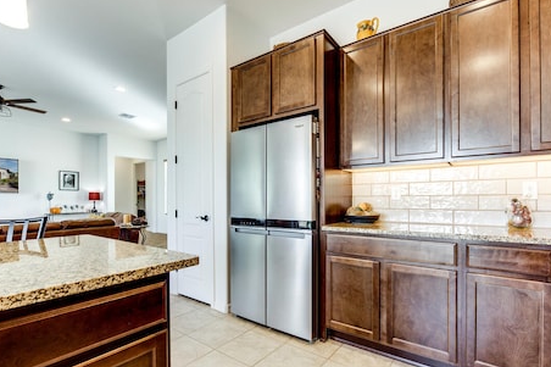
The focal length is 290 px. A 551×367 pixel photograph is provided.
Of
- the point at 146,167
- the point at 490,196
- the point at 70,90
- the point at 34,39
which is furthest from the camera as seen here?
the point at 146,167

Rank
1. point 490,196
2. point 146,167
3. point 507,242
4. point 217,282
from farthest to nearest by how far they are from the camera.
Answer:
point 146,167 → point 217,282 → point 490,196 → point 507,242

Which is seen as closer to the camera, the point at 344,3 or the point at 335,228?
the point at 335,228

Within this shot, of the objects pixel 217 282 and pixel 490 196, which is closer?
pixel 490 196

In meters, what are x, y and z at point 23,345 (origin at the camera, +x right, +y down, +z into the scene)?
(-0.60, 0.40, 0.72)

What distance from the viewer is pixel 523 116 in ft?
5.58

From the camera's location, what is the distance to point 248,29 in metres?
3.17

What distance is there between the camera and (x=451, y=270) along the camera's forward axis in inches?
64.6

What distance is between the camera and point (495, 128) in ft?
5.84

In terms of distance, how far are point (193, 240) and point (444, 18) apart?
293 cm

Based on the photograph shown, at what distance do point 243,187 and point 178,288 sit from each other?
1613 mm

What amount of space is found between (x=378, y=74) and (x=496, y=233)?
1.40 meters

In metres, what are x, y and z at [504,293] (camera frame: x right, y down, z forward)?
(1.27, 0.61, 1.48)

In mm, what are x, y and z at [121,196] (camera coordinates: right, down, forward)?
(-4663, 451, 9192)

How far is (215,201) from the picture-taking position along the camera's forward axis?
294 centimetres

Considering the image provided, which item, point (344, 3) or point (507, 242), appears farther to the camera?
point (344, 3)

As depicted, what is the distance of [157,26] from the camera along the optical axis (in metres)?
3.33

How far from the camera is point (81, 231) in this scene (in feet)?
13.4

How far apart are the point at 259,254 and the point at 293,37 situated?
2.41 m

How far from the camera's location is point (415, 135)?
2072 mm

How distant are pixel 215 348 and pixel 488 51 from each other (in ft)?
9.12

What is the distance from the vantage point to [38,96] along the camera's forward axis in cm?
552

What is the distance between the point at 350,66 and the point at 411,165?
38.1 inches
